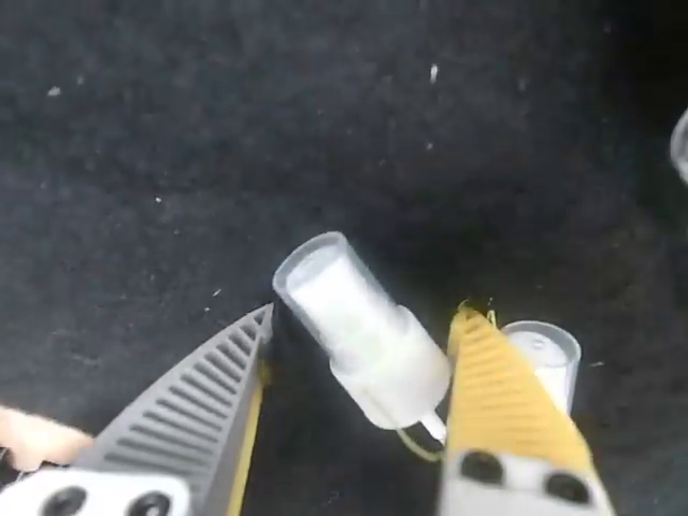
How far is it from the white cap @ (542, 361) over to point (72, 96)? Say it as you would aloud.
twelve centimetres
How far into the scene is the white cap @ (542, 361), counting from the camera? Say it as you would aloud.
twelve centimetres
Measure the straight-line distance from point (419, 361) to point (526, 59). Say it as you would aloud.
seven centimetres
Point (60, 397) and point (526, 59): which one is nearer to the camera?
point (526, 59)
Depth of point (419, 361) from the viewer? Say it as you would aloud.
twelve centimetres
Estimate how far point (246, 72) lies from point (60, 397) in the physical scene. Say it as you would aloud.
eleven centimetres
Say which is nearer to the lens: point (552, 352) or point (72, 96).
point (72, 96)
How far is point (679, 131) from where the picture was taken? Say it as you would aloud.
ten centimetres
